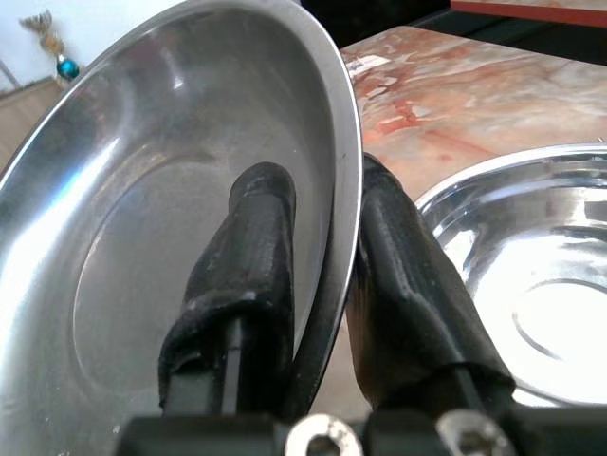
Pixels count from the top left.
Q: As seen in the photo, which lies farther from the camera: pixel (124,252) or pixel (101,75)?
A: Pixel (101,75)
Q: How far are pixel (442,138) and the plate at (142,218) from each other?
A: About 29.7 centimetres
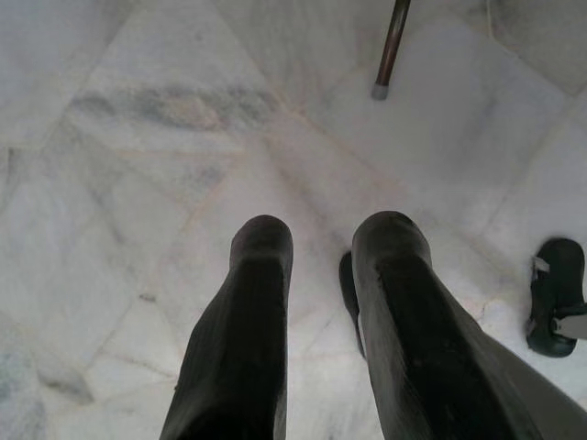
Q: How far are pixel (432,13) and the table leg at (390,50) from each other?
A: About 13.8 centimetres
